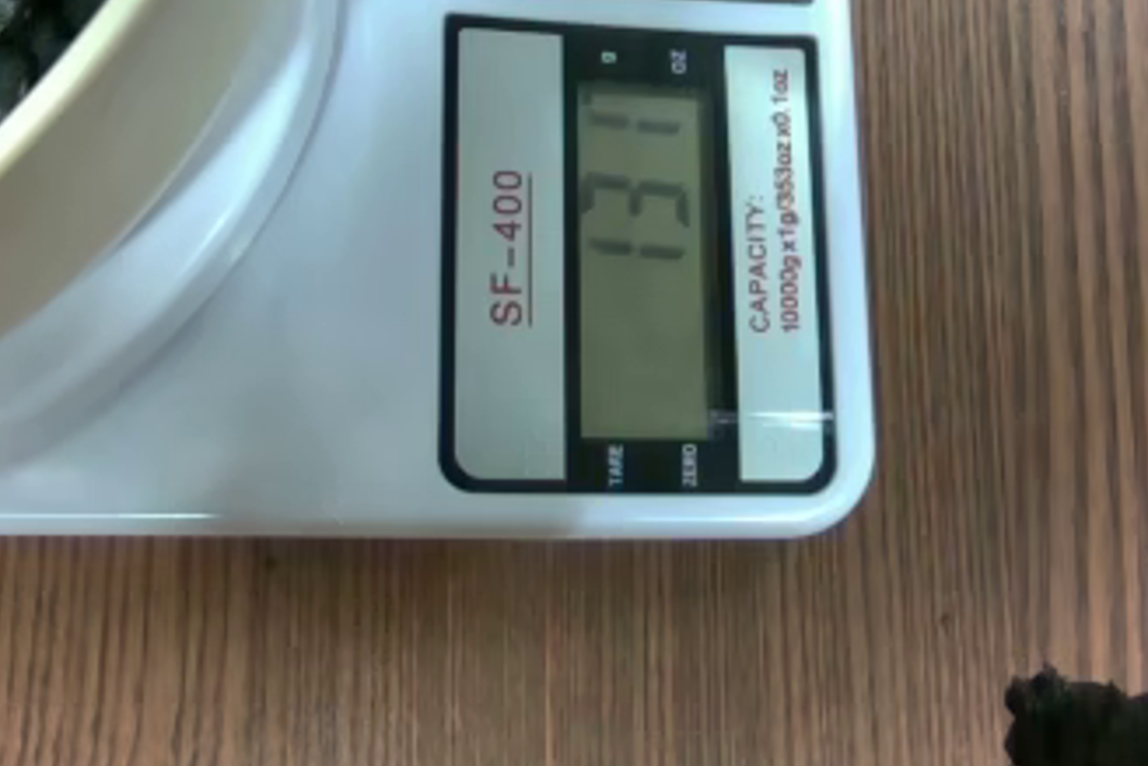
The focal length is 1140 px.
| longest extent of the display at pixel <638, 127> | 5.1 centimetres. |
